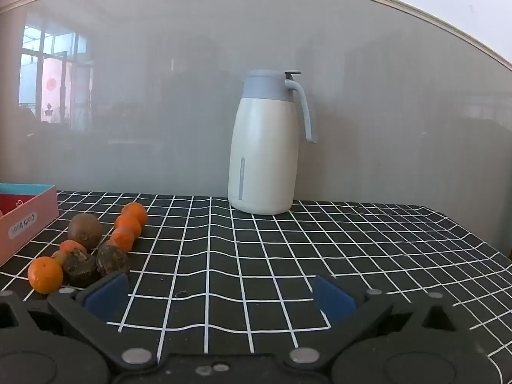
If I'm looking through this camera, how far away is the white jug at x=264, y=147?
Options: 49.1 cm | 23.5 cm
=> 49.1 cm
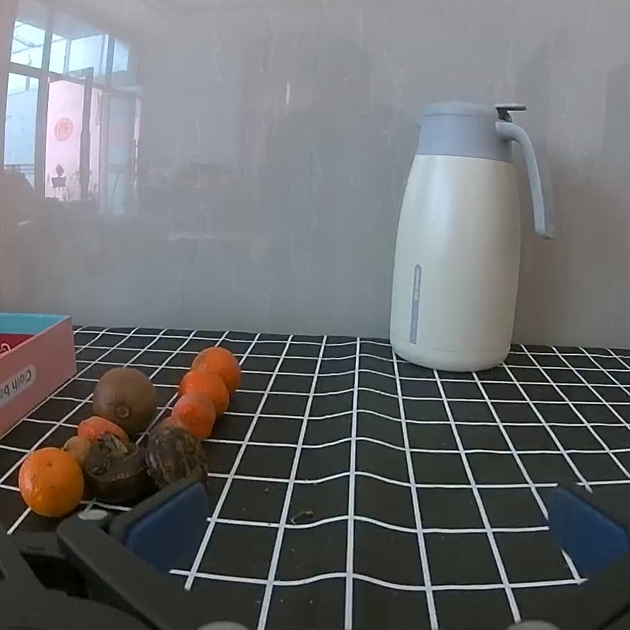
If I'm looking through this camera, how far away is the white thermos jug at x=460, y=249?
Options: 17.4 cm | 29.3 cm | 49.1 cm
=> 49.1 cm
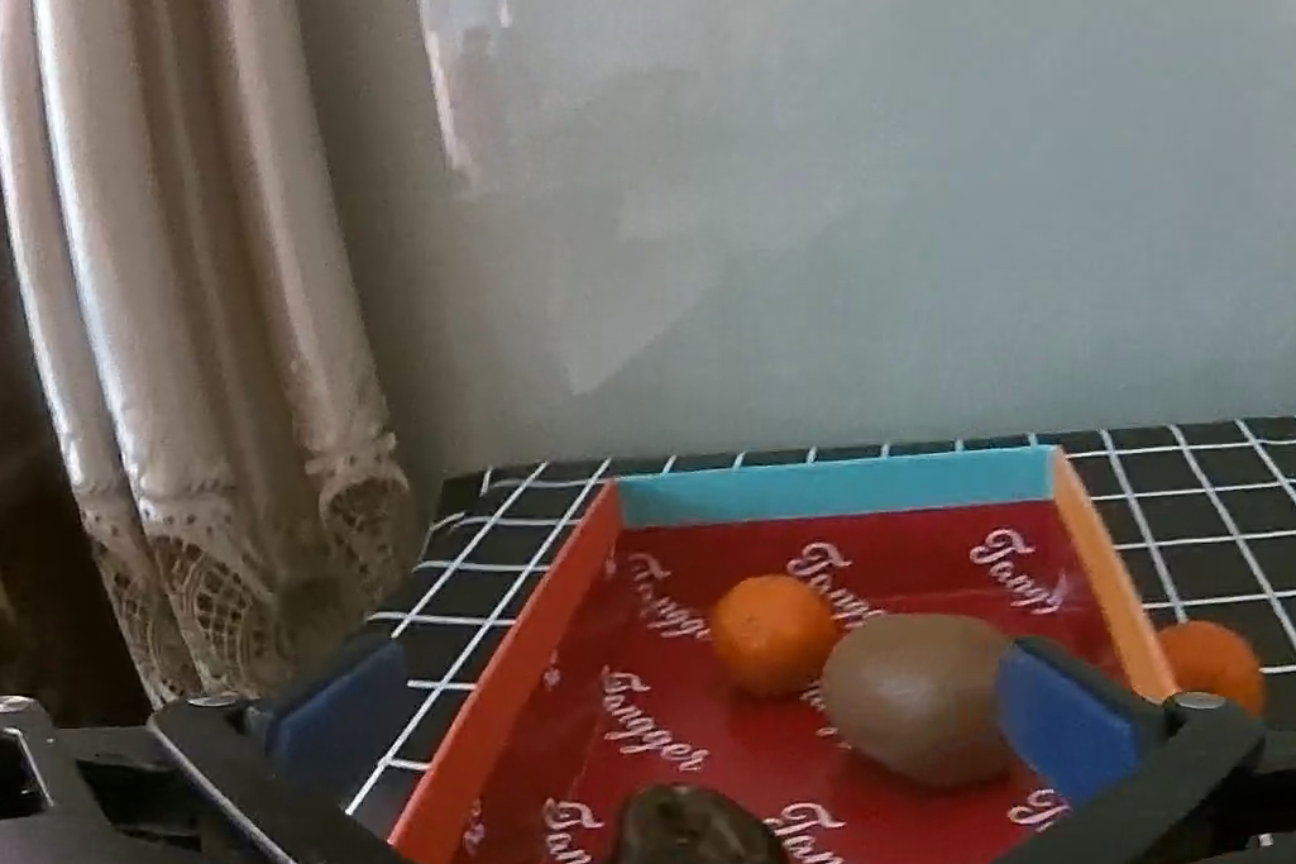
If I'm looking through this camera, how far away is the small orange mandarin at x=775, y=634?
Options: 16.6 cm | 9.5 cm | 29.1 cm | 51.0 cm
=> 29.1 cm
